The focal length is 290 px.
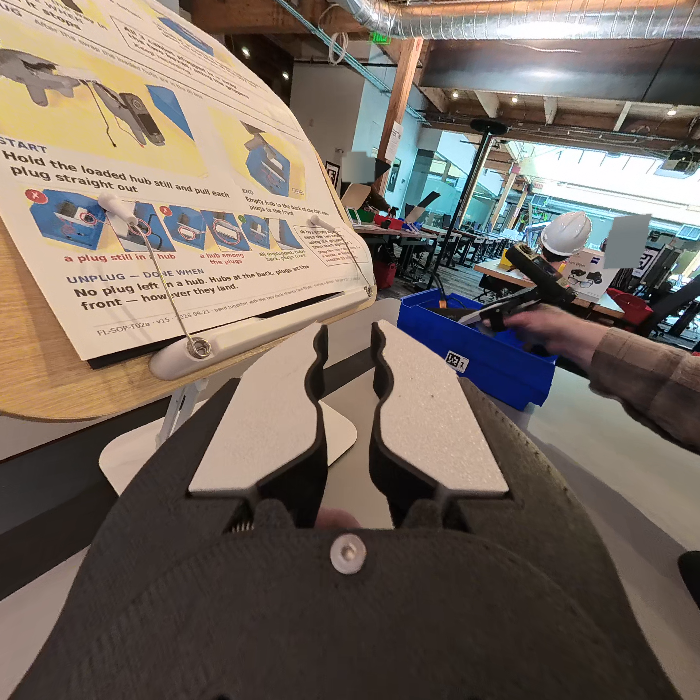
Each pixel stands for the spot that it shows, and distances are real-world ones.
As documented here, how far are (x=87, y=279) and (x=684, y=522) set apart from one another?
634mm

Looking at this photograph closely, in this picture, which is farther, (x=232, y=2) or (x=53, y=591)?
(x=232, y=2)

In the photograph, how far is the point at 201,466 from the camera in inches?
2.63

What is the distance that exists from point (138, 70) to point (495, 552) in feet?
1.02

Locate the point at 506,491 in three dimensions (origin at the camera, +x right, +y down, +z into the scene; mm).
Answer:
(33, 30, 62)

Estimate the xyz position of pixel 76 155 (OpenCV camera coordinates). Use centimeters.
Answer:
(-14.0, -10.0, 15.0)

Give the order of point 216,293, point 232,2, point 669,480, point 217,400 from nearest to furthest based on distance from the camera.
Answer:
point 217,400
point 216,293
point 669,480
point 232,2

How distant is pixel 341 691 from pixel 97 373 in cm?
14.8

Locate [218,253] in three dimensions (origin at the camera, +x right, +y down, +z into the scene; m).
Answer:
(-0.088, -0.064, 0.196)

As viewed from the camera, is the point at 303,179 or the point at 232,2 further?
the point at 232,2

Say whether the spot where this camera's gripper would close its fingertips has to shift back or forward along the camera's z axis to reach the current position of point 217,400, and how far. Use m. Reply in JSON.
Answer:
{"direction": "back", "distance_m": 0.058}

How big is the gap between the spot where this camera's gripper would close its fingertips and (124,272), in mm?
118

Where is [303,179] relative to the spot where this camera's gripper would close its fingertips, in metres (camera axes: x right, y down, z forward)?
(-0.049, -0.168, 0.166)

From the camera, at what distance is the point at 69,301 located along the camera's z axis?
0.13 m

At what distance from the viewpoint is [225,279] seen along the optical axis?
7.46 inches

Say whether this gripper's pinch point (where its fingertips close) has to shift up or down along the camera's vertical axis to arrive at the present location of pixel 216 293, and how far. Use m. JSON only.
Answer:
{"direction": "up", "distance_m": 0.024}

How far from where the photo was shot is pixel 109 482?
25.4 centimetres

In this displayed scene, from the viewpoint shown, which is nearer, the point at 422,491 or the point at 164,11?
the point at 422,491

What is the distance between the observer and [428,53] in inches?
151.06

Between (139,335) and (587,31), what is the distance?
433.0 centimetres

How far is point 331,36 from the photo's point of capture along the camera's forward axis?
4.30 metres

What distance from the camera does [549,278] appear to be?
0.48 meters

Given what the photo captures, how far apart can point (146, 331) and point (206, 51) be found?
0.31m

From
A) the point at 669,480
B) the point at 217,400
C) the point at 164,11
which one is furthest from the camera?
the point at 669,480

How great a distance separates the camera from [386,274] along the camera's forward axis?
3.59m

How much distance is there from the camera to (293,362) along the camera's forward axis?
3.90 inches

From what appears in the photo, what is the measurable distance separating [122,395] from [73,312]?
4.1cm
